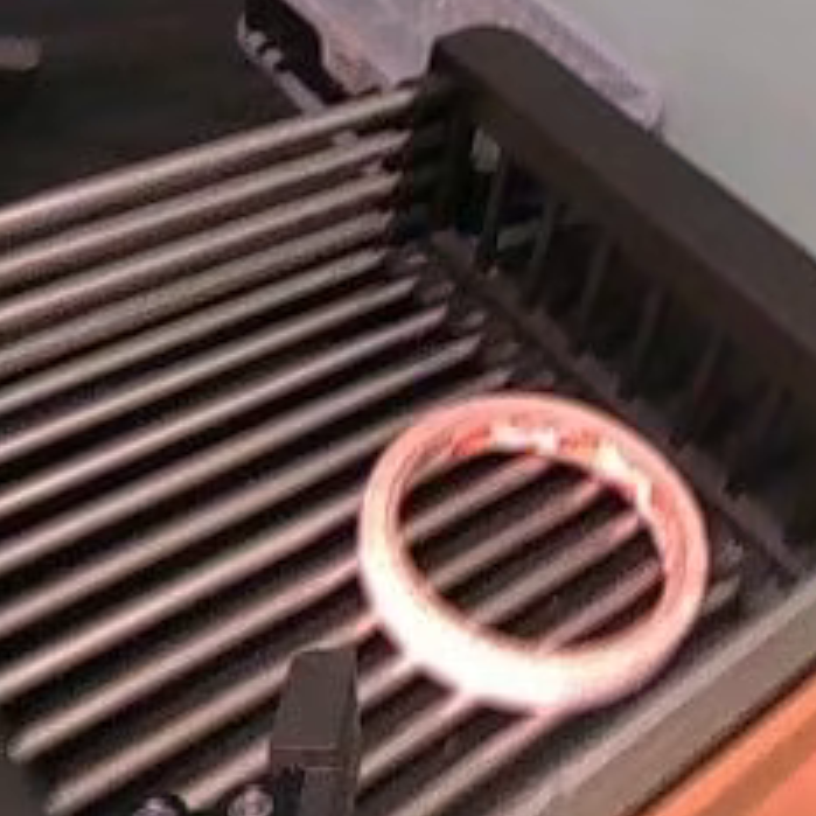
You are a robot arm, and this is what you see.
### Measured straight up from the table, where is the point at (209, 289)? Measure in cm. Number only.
2.9

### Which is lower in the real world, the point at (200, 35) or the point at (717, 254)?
point at (200, 35)

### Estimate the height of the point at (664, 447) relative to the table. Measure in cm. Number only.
2.1

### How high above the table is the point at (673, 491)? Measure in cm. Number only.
2.6

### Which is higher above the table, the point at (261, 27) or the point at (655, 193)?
point at (655, 193)

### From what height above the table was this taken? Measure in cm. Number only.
29.9

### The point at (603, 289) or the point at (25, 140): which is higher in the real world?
point at (603, 289)

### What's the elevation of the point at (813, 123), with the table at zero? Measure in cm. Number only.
7.2

